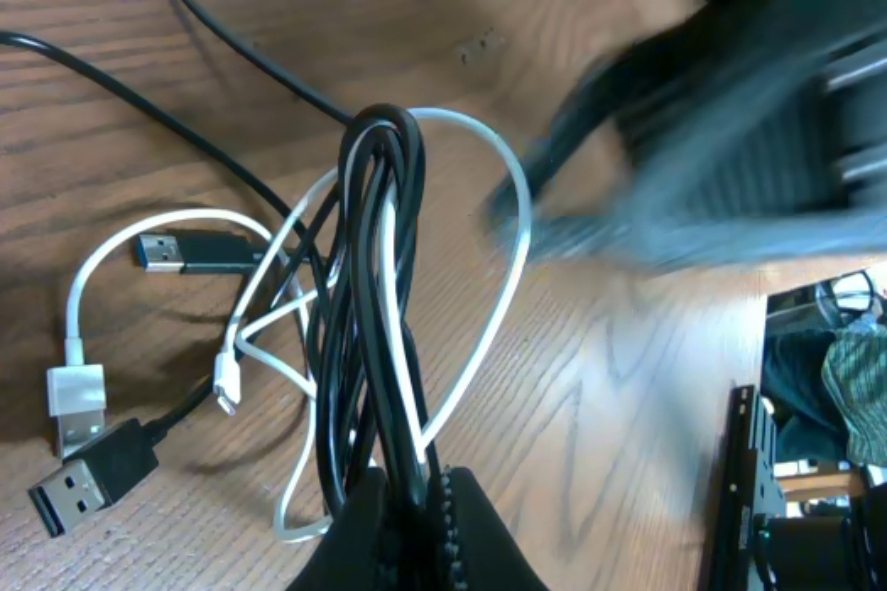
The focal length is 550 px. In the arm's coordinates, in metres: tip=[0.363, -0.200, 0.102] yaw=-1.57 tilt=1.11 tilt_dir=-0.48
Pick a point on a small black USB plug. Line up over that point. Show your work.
Small black USB plug: pixel (108, 465)
Spot straight below the gripper: (166, 527)
Error right in the picture ~ -0.023 m
Error up in the picture ~ 0.014 m
Picture right, in the arm's axes = (cos(yaw), sin(yaw)) = (cos(-1.57), sin(-1.57)) = (0.001, -1.000)
Picture up, in the arm's axes = (-sin(yaw), cos(yaw)) = (1.000, 0.001)
Move = error right * picture right + error up * picture up = -0.023 * (0.001, -1.000) + 0.014 * (1.000, 0.001) = (0.014, 0.023) m
Target = tip + move = (0.363, -0.200) + (0.014, 0.023) = (0.377, -0.177) m
Length of the move = sqrt(0.014**2 + 0.023**2) = 0.027 m
Lined up before the move (within 0.02 m)? 0.027 >= 0.02, so no
